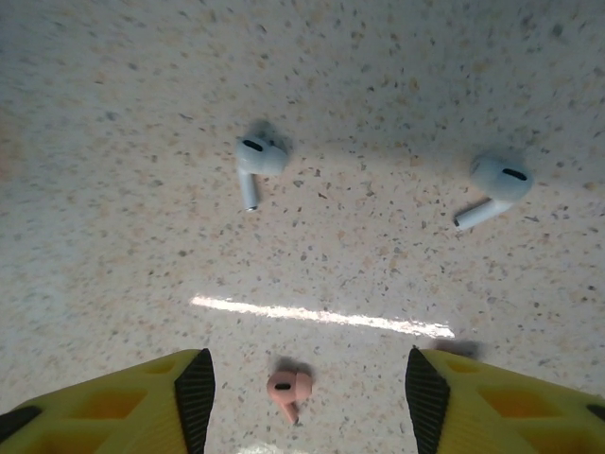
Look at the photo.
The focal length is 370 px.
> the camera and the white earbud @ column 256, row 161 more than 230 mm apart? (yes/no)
no
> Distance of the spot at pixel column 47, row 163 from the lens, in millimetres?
191 mm
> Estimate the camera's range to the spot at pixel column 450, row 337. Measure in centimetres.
16.7 cm
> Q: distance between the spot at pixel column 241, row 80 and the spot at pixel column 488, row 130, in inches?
4.1 in
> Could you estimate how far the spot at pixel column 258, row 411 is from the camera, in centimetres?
20.2 cm
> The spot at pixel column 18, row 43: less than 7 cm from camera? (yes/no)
no
